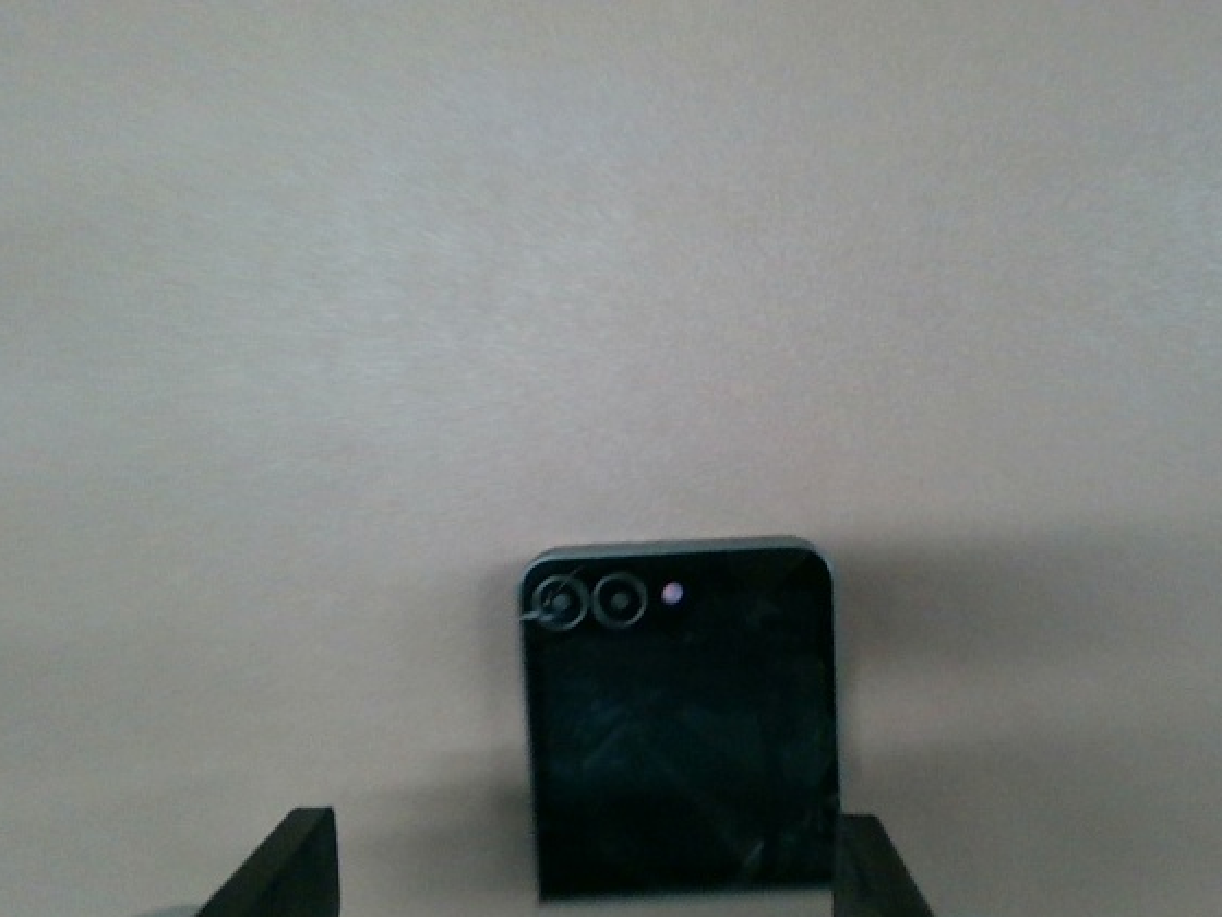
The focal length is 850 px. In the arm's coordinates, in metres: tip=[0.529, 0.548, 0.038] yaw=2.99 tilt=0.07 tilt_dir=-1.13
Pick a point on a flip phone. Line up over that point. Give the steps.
Flip phone: at (684, 717)
Spot straight below the gripper: (607, 774)
Offset right in the image ≈ 0.018 m
Offset up in the image ≈ 0.013 m
Image right, in the arm's axes = (cos(yaw), sin(yaw)) = (cos(2.99), sin(2.99)) = (-0.989, 0.151)
Image up, in the arm's axes = (-sin(yaw), cos(yaw)) = (-0.151, -0.989)
Move = offset right × image right + offset up × image up = 0.018 × (-0.989, 0.151) + 0.013 × (-0.151, -0.989) = (-0.020, -0.010) m
New position = tip + move = (0.529, 0.548) + (-0.020, -0.010) = (0.509, 0.538) m
Length of the move = √((-0.020)² + (-0.010)²) = 0.022 m
Lined up to begin with (within 0.02 m)? 0.022 ≥ 0.02, so no
